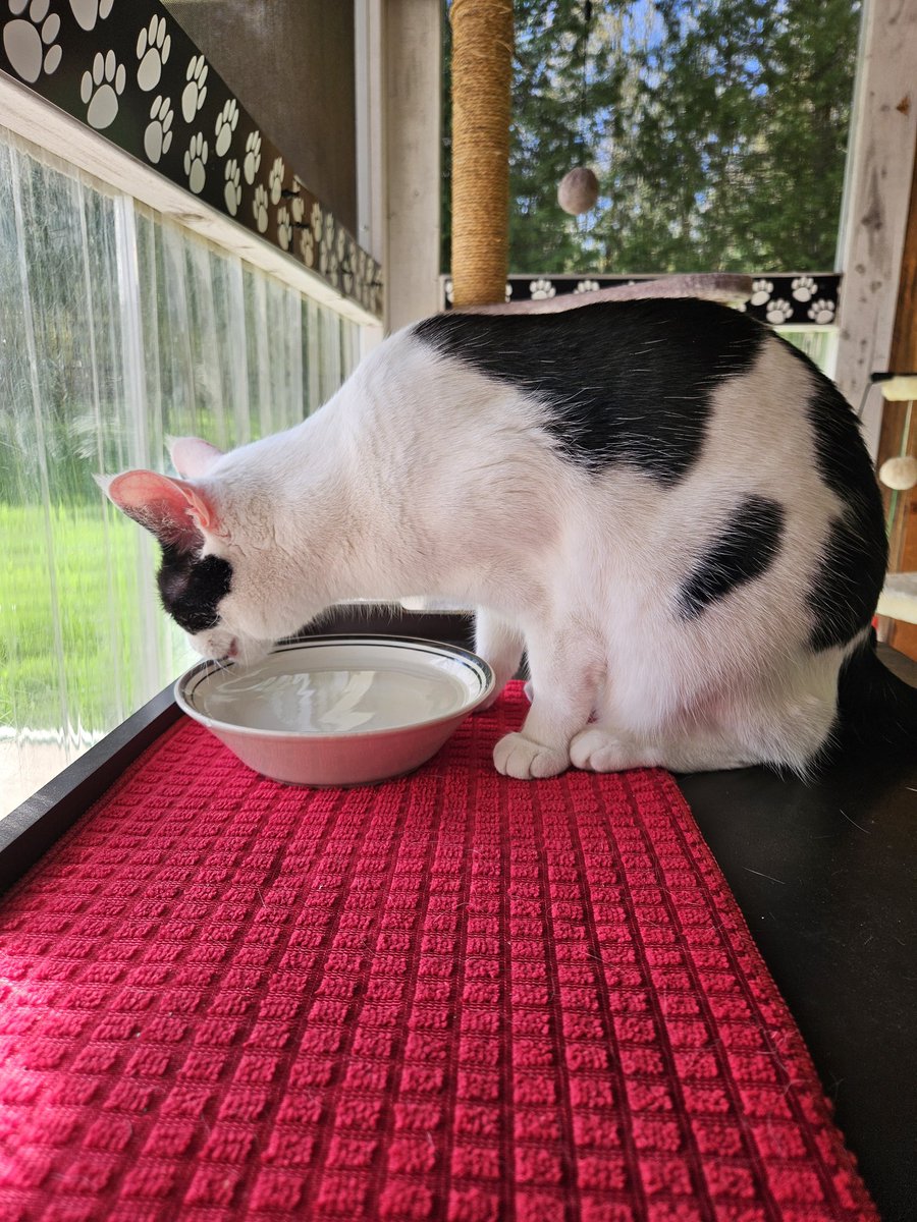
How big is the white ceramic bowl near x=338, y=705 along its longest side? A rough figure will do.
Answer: 16 centimetres
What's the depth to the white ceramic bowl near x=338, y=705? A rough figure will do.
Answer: 53 centimetres
